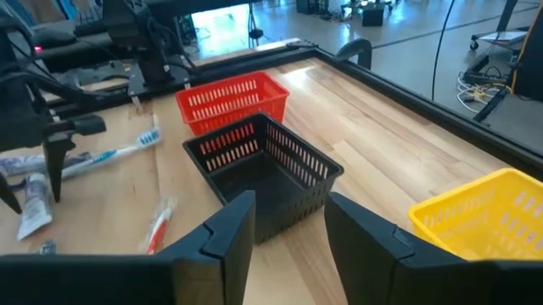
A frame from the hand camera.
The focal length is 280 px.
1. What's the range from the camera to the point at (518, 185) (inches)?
9.1 inches
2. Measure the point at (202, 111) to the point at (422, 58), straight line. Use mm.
2961 millimetres
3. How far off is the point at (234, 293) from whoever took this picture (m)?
0.073 metres
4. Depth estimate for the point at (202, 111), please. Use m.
0.459 metres
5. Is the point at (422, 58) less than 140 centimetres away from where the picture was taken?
nope
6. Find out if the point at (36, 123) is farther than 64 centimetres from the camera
nope
